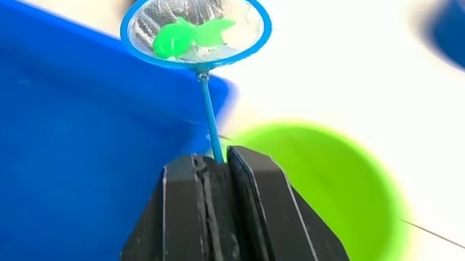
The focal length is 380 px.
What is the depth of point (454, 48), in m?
0.404
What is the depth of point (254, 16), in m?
0.190
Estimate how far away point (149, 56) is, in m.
0.185
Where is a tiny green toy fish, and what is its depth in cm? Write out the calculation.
Position in the image: (175, 38)
Edges: (152, 44), (232, 21)
Span in pixels = √((232 - 152)² + (44 - 21)²) = 83 px
Physical span ≈ 4.1 cm
Depth = focal length × physical span / span in pixels = 380 × 4.1 / 83 = 18.8 cm
